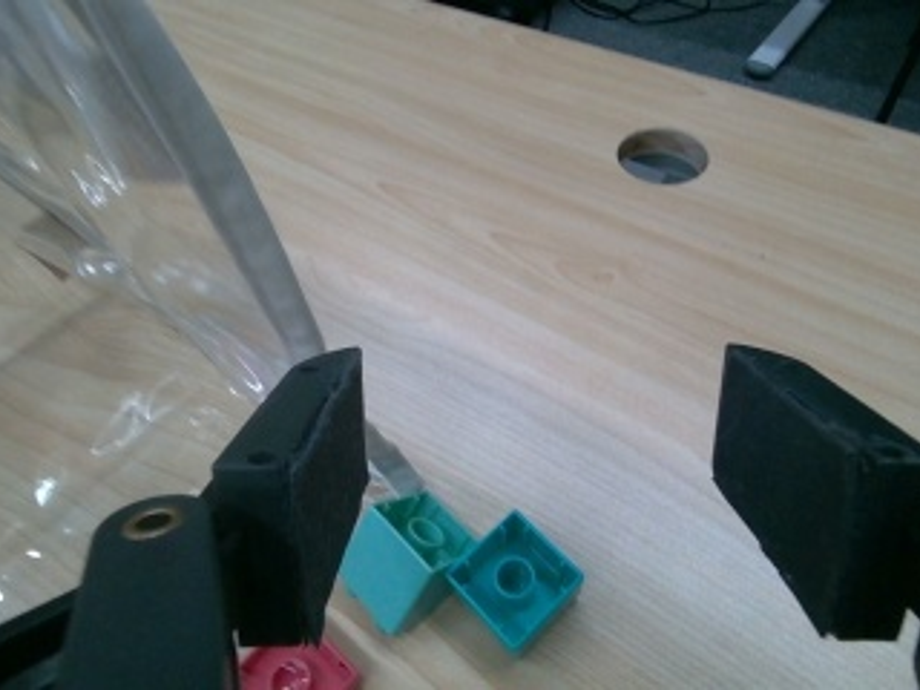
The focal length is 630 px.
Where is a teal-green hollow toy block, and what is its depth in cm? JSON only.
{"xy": [409, 539], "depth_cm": 20.4}
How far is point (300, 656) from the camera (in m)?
0.197
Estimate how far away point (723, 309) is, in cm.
27.9
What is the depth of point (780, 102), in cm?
36.5
